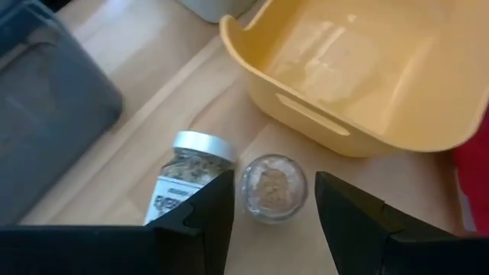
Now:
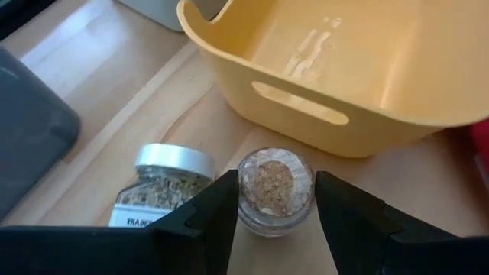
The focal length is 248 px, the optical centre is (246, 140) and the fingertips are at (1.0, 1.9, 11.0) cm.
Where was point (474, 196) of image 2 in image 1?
[446, 201]
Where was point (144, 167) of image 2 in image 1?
[180, 149]
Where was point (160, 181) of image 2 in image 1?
[192, 161]
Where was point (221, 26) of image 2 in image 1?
[253, 32]
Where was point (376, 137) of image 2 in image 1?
[370, 149]
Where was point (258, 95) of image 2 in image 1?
[279, 102]
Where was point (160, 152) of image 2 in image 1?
[193, 139]
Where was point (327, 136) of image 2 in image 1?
[331, 139]
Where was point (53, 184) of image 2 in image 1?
[101, 150]
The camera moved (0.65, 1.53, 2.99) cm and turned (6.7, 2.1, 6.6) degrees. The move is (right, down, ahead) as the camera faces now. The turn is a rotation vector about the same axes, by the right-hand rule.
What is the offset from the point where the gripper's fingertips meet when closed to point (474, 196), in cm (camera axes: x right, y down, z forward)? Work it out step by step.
In image 1: (446, 201)
Lens distortion: small
With the camera's turn undone = (446, 201) rotated by (-6.7, -2.1, -6.6) degrees = (444, 207)
Disparity in x = 444 - 474 = -30 px
Pixels from centre = 444 - 246 = 198 px
Depth = (focal length × move right - pixels from centre × move ahead) / disparity = (248 × 0.65 - 198 × 2.99) / (-30) = (161.2 - 592.02) / (-30) = -430.82 / (-30) = 14.4 cm
Right of the camera ≈ 13.4 cm
Down from the camera ≈ 3.3 cm
From the fingertips = (right, down, depth) - fingertips = (13.4, 3.3, 14.4) - (1.0, 1.9, 11.0) = (12.4, 1.4, 3.4) cm
Between the fingers? no
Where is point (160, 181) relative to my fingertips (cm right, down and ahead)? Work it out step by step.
In image 1: (192, 161)
Lens distortion: small
With the camera's turn undone = (192, 161) rotated by (-6.7, -2.1, -6.6) degrees = (186, 198)
Disparity in x = 186 - 160 = 26 px
Pixels from centre = 186 - 246 = -60 px
Depth = (focal length × move right - pixels from centre × move ahead) / disparity = (248 × 0.65 - (-60) × 2.99) / 26 = (161.2 - (-179.4)) / 26 = 340.6 / 26 = 13.1 cm
Right of the camera = (x - centre x) × depth / focal length = (160 - 246) × 13.1 / 248 = -4.5 cm
Down from the camera = (y - centre y) × depth / focal length = (181 - 140) × 13.1 / 248 = 2.2 cm
From the fingertips = (right, down, depth) - fingertips = (-4.5, 2.2, 13.1) - (1.0, 1.9, 11.0) = (-5.5, 0.3, 2.1) cm
Between the fingers? no
